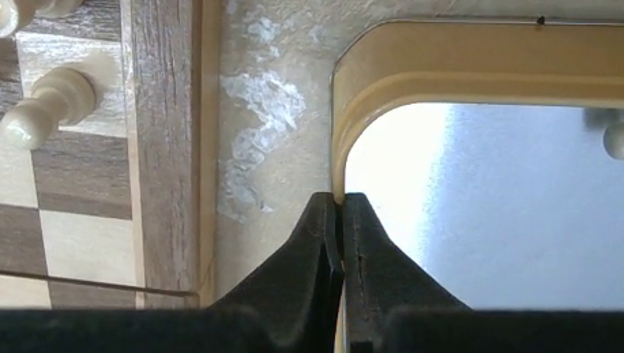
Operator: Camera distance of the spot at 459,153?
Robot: approximately 19.9 cm
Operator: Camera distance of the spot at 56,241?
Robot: approximately 20.2 cm
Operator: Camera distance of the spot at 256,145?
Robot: approximately 20.6 cm
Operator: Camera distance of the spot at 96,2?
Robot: approximately 16.1 cm
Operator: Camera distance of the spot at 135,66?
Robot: approximately 16.9 cm
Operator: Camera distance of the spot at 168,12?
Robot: approximately 16.0 cm
